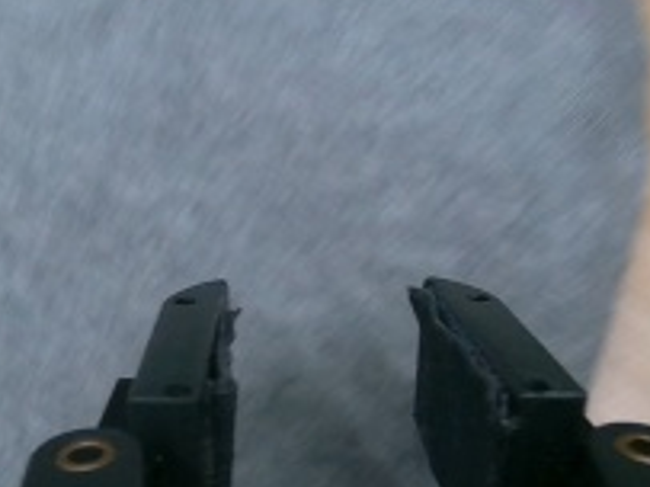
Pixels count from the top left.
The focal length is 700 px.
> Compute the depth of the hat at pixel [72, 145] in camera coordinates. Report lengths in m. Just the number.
0.136
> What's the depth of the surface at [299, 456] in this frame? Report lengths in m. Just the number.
0.091
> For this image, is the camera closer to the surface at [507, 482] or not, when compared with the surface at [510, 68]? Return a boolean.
true
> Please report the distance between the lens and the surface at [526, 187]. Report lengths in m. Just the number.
0.140
